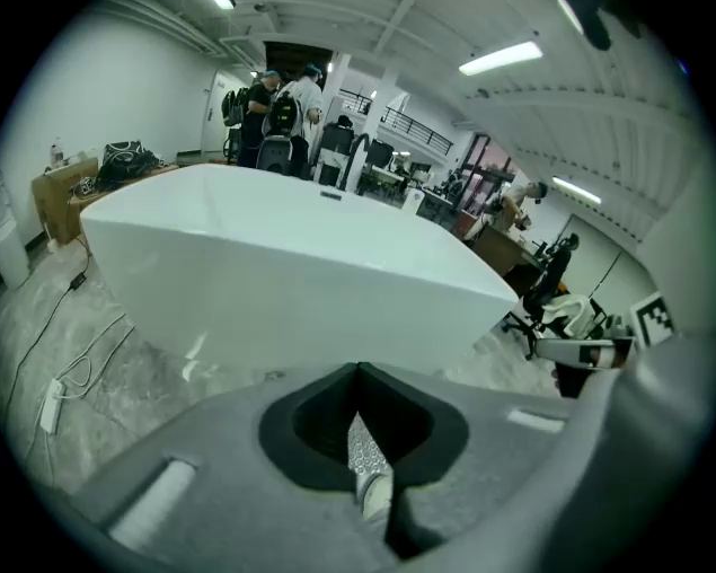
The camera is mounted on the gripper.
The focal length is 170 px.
**Question:** Is pixel (283,361) at a shallower depth than pixel (489,385)? Format: JSON
**Answer:** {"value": true}

**Question:** I'd like to know how much farther pixel (413,238) is than pixel (250,262) from where the camera is. Report lengths in cm. Roughly is fine. Format: JSON
**Answer:** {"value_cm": 71}

**Question:** I want to know how far pixel (373,142) is from the camera. Report lengths in cm. Roughly is fine. Format: JSON
**Answer:** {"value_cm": 263}

**Question:** depth of pixel (416,331)
Report lengths in cm. Roughly is fine. Format: JSON
**Answer:** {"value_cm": 51}

**Question:** Can you tell if pixel (258,158) is more than 50 centimetres away from the camera? Format: JSON
**Answer:** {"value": true}

